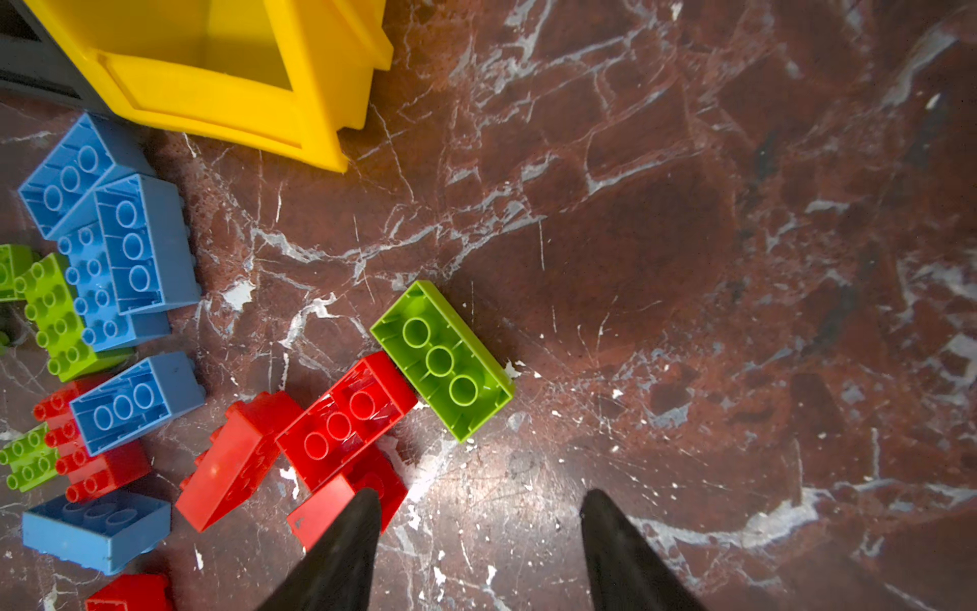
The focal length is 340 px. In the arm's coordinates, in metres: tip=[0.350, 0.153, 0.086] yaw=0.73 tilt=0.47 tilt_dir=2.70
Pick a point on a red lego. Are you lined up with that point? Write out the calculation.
Red lego: at (239, 459)
Where the gripper would land: (509, 410)
Offset right in the picture ≈ -0.127 m
Offset up in the picture ≈ -0.021 m
Picture right, in the arm's axes = (cos(yaw), sin(yaw)) = (cos(0.73), sin(0.73)) = (0.745, 0.667)
Picture up, in the arm's axes = (-sin(yaw), cos(yaw)) = (-0.667, 0.745)
Move = offset right × picture right + offset up × picture up = -0.127 × (0.745, 0.667) + (-0.021) × (-0.667, 0.745) = (-0.081, -0.100) m
Target = tip + move = (0.350, 0.153) + (-0.081, -0.100) = (0.269, 0.053) m
Distance to move = √((-0.081)² + (-0.100)²) = 0.129 m
Lined up (within 0.02 m)? 0.129 ≥ 0.02, so no
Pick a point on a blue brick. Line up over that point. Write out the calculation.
Blue brick: at (154, 391)
Where the gripper would land: (509, 410)
Offset right in the picture ≈ -0.191 m
Offset up in the picture ≈ 0.004 m
Picture right, in the arm's axes = (cos(yaw), sin(yaw)) = (cos(0.73), sin(0.73)) = (0.745, 0.667)
Picture up, in the arm's axes = (-sin(yaw), cos(yaw)) = (-0.667, 0.745)
Move = offset right × picture right + offset up × picture up = -0.191 × (0.745, 0.667) + 0.004 × (-0.667, 0.745) = (-0.145, -0.124) m
Target = tip + move = (0.350, 0.153) + (-0.145, -0.124) = (0.205, 0.029) m
Distance to move = √((-0.145)² + (-0.124)²) = 0.191 m
Lined up already (within 0.02 m)? 0.191 ≥ 0.02, so no
